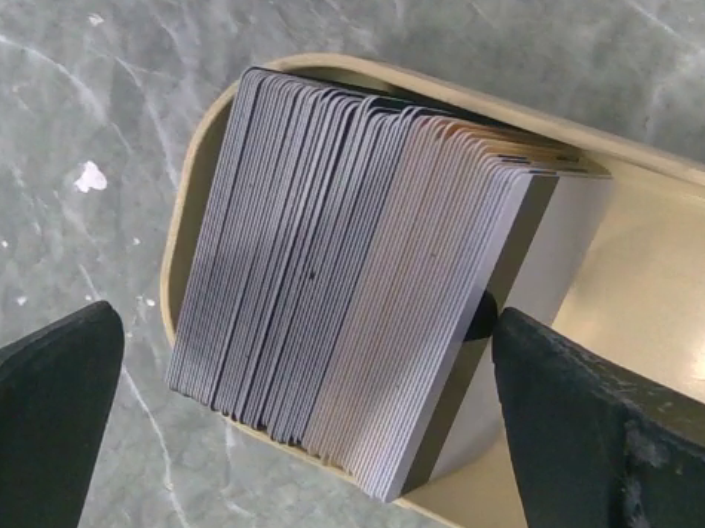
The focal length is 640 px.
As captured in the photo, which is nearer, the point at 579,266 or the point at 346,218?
the point at 346,218

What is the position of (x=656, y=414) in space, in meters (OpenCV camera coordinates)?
(0.040, 0.020, 0.087)

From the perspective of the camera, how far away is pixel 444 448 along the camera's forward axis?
16.0 cm

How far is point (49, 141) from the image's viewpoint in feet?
0.734

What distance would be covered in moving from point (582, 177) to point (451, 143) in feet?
0.119

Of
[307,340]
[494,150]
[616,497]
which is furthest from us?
[307,340]

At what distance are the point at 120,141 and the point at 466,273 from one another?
13.9cm

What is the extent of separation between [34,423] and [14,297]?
0.165 metres

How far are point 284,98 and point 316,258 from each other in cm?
3.5

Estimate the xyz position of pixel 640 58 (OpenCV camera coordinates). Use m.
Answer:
(0.072, -0.052, 0.162)

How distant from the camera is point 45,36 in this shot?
0.700 ft

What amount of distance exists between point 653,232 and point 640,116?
0.031 metres

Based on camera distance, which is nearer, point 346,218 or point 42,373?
point 42,373

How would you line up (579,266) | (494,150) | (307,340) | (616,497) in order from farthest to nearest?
(579,266), (307,340), (494,150), (616,497)

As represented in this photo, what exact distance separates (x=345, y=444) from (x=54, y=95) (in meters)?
0.159

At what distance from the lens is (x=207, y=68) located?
198 millimetres

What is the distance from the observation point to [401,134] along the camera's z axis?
12.7cm

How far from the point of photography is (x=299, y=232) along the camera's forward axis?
139mm

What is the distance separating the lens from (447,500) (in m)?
0.168

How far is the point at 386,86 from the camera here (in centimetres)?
13.8

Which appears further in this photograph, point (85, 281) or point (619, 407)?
point (85, 281)

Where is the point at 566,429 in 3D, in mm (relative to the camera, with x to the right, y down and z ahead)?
(35, 27, 106)

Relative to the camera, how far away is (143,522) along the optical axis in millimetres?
257
